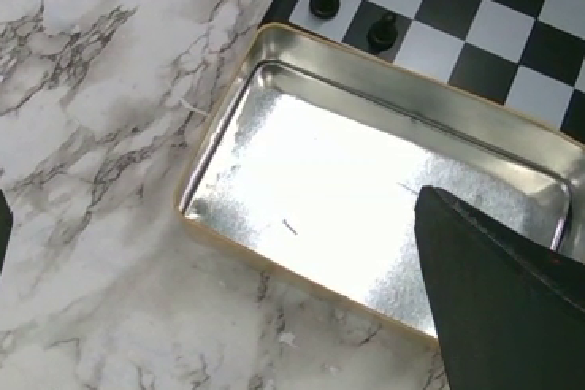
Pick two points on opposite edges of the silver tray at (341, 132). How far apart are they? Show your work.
Real size ≈ 12.1 cm
Opposite edges: (352, 301), (442, 84)
Size in the image = √((442 − 352)² + (301 − 84)²) = 235 px
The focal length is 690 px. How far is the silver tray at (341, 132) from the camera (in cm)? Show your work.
Depth = focal length × real size / size in the image = 690 × 12.1 / 235 = 35.5 cm
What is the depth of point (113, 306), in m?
0.359
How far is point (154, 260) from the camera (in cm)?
36.7
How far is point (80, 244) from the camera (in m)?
0.370
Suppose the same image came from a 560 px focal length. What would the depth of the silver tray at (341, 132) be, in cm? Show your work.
Depth = focal length × real size / size in the image = 560 × 12.1 / 235 = 28.8 cm
